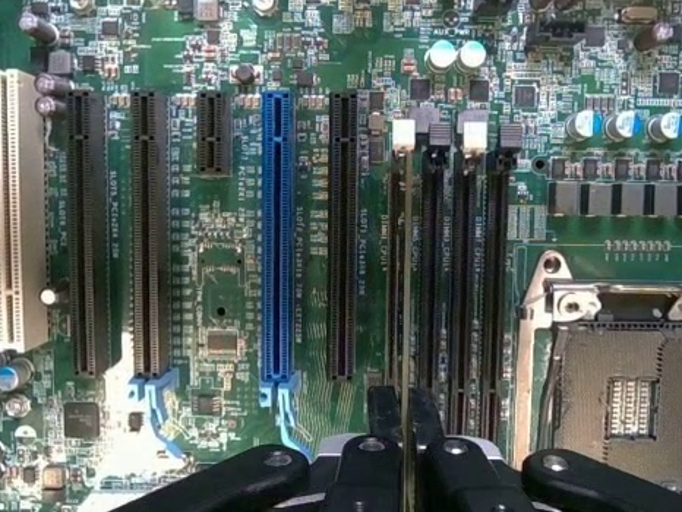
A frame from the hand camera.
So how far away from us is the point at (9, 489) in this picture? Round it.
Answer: 19cm
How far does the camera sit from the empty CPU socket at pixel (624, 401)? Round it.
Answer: 19cm
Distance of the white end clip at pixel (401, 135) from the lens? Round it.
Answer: 17cm
